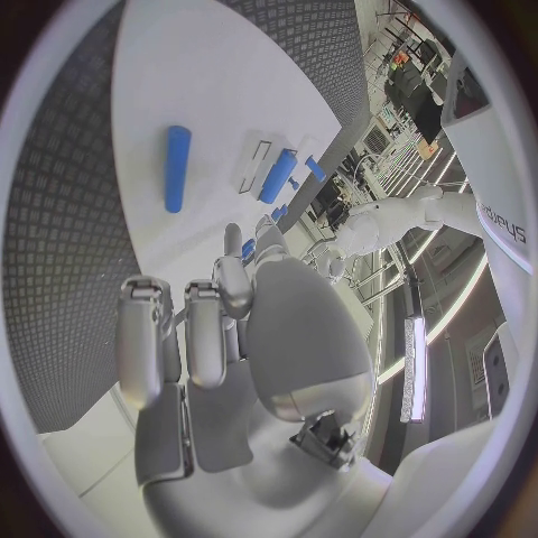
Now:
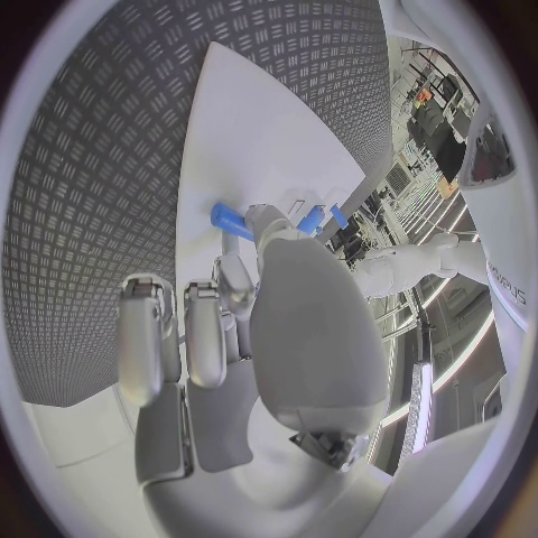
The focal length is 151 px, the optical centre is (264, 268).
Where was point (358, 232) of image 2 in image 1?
[339, 196]
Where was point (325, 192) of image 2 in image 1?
[298, 140]
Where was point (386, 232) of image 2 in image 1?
[367, 190]
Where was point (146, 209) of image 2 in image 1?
[86, 168]
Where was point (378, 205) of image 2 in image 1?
[357, 164]
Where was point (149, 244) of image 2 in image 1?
[97, 213]
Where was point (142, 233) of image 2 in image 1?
[87, 200]
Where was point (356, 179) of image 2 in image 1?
[333, 131]
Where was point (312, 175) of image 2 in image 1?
[278, 116]
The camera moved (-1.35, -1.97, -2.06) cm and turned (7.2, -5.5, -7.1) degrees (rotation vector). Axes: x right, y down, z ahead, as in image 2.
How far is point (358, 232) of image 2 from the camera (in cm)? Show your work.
In image 1: (339, 196)
Lens distortion: too large to triangulate
Depth ≈ 161.8 cm
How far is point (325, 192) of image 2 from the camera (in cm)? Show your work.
In image 1: (298, 140)
Lens distortion: too large to triangulate
Depth ≈ 21.6 cm
